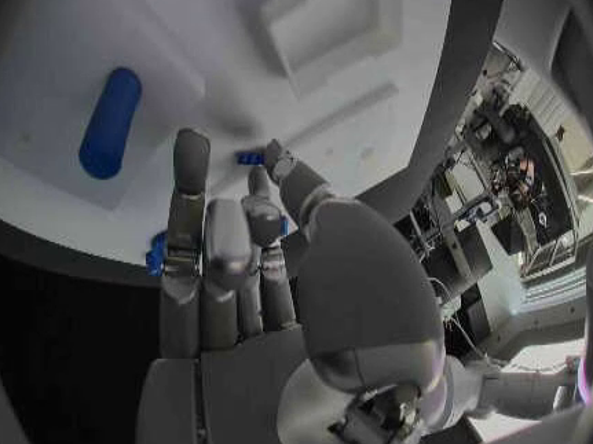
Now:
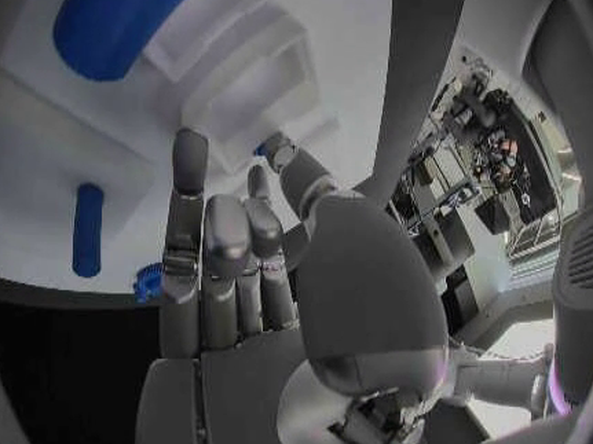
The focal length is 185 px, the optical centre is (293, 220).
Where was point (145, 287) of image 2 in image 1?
[159, 258]
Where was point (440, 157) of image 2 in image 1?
[460, 170]
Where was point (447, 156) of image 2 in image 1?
[466, 169]
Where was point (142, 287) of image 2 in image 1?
[156, 257]
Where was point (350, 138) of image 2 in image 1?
[401, 109]
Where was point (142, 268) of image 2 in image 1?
[156, 234]
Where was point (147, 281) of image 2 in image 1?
[164, 249]
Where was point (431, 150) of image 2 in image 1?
[452, 161]
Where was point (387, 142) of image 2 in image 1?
[428, 127]
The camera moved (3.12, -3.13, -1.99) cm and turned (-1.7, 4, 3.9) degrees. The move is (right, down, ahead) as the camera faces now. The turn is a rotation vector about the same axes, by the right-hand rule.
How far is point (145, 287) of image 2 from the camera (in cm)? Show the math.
In image 1: (159, 258)
Lens distortion: too large to triangulate
Depth by eye ≈ 19.3 cm
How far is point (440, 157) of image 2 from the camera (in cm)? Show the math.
In image 1: (460, 170)
Lens distortion: too large to triangulate
Depth by eye ≈ 221.6 cm
